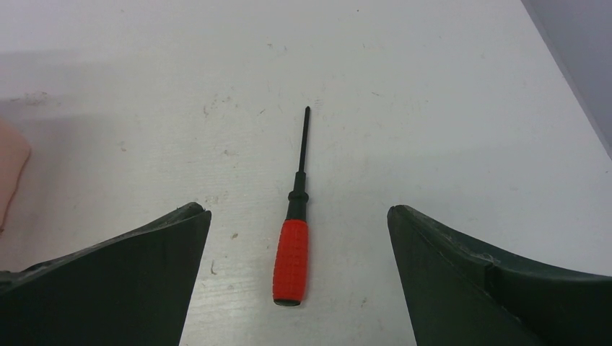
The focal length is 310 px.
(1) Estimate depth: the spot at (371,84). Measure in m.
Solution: 0.296m
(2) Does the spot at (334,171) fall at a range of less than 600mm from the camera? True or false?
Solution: true
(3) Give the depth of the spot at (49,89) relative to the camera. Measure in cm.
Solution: 30.7cm
